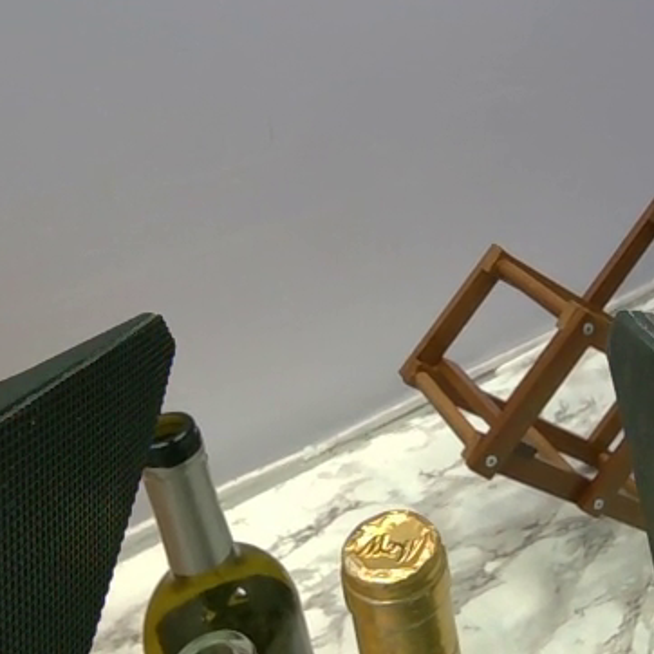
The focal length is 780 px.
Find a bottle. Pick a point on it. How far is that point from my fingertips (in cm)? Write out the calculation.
Where the fingertips would meet: pixel (388, 331), depth ~ 14.9 cm
Bottle: pixel (394, 569), depth ~ 20.2 cm
Forward = object depth - fingertip depth = 20.2 - 14.9 = 5.3 cm
Right of the fingertips ~ -0.1 cm
Down from the fingertips ~ 6.9 cm
Straight-line distance = sqrt(forward**2 + right**2 + down**2) = sqrt(5.3**2 + (-0.1)**2 + 6.9**2) = 8.7 cm
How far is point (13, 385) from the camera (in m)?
0.10
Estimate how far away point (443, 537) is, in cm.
64.7
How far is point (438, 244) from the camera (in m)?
0.82
